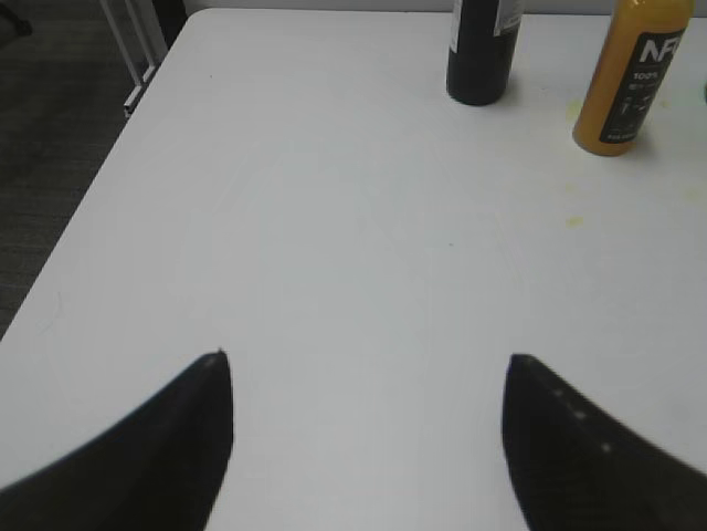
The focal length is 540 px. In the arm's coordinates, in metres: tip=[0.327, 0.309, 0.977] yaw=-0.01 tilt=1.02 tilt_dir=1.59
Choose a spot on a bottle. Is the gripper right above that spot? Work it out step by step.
Bottle: pixel (644, 35)
Where the gripper would land: below the picture
Gap right in the picture ≈ 0.197 m
Gap up in the picture ≈ 0.315 m
Picture right, in the arm's axes = (cos(yaw), sin(yaw)) = (cos(-0.01), sin(-0.01)) = (1.000, -0.010)
Picture up, in the arm's axes = (-sin(yaw), cos(yaw)) = (0.010, 1.000)
Move = gap right · picture right + gap up · picture up = 0.197 · (1.000, -0.010) + 0.315 · (0.010, 1.000) = (0.200, 0.313) m
New position = tip + move = (0.327, 0.309) + (0.200, 0.313) = (0.527, 0.622) m
Length of the move = √(0.200² + 0.313²) = 0.371 m
Lined up (within 0.02 m)? 0.371 ≥ 0.02, so no
